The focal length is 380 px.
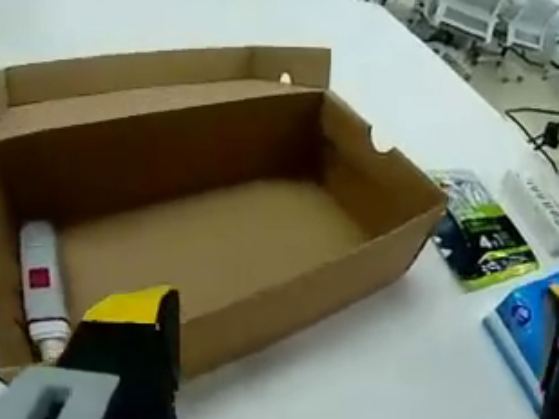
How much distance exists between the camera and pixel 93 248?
0.884 ft

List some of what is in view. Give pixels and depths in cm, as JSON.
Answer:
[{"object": "open shoe box", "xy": [214, 212], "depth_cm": 32.0}]

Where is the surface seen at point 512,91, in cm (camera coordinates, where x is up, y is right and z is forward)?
(98.4, 204.1, 277.7)

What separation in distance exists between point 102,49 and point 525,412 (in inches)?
24.81

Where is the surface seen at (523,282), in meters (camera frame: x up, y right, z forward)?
(-0.084, 0.231, 0.316)

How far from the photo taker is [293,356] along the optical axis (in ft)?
0.814

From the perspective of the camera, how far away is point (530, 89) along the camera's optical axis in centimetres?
295.5

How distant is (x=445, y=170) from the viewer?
423 mm

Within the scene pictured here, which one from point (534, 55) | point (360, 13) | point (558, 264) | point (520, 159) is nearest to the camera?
point (558, 264)

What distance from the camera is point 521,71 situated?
329.6 centimetres

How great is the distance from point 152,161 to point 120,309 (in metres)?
0.201

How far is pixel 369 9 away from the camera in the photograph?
2.914ft

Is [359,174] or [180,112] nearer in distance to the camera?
[180,112]

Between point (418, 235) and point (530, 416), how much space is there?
179mm

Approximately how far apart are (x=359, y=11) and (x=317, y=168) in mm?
695

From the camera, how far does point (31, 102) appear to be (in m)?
0.324

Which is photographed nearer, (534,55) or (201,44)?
(201,44)

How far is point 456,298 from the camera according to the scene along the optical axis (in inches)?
11.70
